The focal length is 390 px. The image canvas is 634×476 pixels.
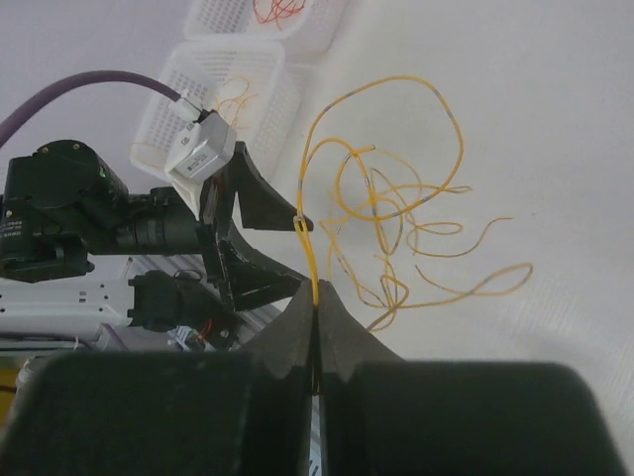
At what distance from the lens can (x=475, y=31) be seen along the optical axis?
51.4 cm

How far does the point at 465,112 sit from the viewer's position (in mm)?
497

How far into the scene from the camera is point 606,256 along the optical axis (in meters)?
0.379

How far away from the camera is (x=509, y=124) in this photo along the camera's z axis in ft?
1.514

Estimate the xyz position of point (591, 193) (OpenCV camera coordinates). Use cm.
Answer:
(28.4, -5.1, 39.8)

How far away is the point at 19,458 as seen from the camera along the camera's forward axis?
0.093 feet

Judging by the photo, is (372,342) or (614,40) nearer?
(372,342)

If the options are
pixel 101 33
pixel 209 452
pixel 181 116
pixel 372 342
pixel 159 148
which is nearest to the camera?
pixel 209 452

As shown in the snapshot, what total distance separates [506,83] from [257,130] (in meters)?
0.341

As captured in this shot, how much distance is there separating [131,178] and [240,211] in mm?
527

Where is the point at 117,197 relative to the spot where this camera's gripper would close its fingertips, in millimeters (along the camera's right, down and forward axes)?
(-151, -52, 142)

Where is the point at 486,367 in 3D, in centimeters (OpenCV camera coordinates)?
(1.4, 1.1, 3.3)

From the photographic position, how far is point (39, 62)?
0.653m

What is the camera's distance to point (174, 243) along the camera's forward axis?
317 millimetres

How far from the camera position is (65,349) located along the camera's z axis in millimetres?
837

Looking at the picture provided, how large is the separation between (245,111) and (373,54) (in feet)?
0.905

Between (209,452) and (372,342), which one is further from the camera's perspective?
(372,342)

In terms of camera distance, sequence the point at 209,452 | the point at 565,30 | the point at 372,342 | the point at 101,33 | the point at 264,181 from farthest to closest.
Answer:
the point at 101,33
the point at 565,30
the point at 264,181
the point at 372,342
the point at 209,452

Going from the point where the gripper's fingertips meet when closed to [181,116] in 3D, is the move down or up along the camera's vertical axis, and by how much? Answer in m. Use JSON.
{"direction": "up", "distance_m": 0.112}

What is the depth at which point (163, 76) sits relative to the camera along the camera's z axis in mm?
773

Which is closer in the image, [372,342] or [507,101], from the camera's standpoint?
[372,342]

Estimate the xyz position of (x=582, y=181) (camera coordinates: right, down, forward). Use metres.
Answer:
(0.280, -0.065, 0.405)

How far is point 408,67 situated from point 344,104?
0.111 metres

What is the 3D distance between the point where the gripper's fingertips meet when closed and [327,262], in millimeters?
422

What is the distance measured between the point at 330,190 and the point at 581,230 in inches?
12.96

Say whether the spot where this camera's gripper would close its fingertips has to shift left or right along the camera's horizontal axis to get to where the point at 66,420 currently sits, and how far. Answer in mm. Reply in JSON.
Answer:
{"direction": "left", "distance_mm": 18}

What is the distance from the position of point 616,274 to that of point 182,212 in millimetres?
407
